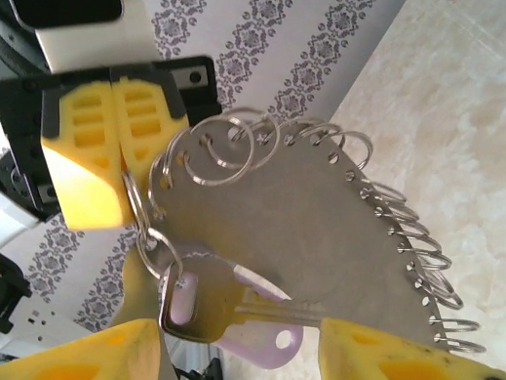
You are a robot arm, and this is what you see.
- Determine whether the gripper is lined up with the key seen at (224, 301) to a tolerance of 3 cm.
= yes
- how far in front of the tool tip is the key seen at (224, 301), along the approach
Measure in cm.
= 2.9
